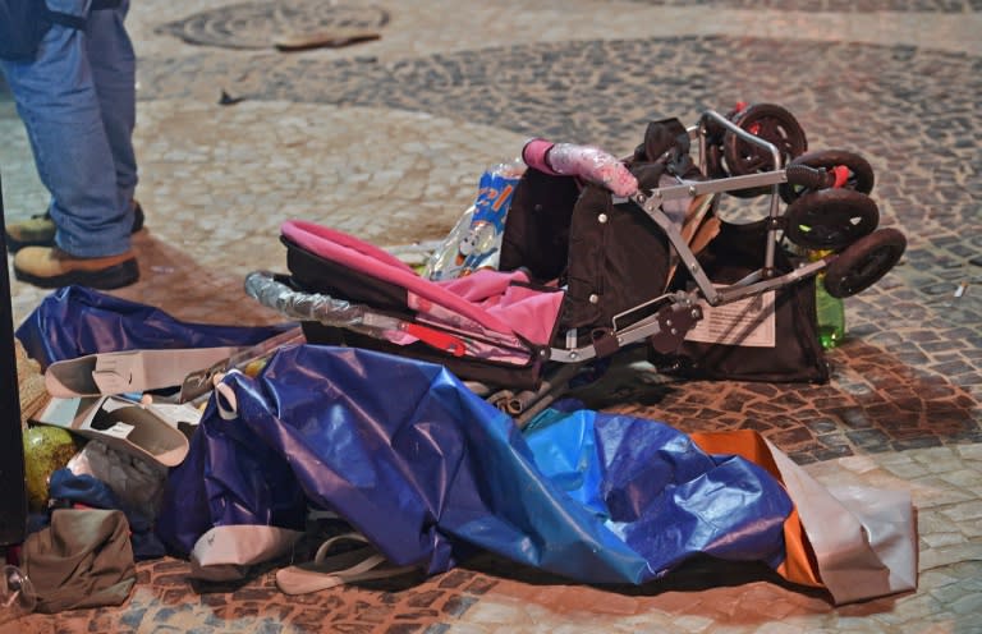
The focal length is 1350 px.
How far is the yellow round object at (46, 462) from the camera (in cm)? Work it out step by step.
Edge pixels: (44, 425), (44, 506)
True size ≈ 24.5 cm
Apparent size = 506 - 425 = 81 px
Depth = focal length · true size / apparent size = 1350 · 24.5 / 81 = 408.3 cm
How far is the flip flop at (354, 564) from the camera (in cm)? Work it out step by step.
Edge pixels: (282, 591), (413, 565)
True size ≈ 37.0 cm
Apparent size = √((413 - 282)² + (591 - 565)²) = 134 px
Depth = focal length · true size / apparent size = 1350 · 37.0 / 134 = 372.8 cm
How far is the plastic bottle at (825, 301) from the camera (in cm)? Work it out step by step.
Edge pixels: (821, 250), (835, 347)
True size ≈ 35.4 cm
Apparent size = √((835 - 821)² + (347 - 250)²) = 98 px
Depth = focal length · true size / apparent size = 1350 · 35.4 / 98 = 487.7 cm
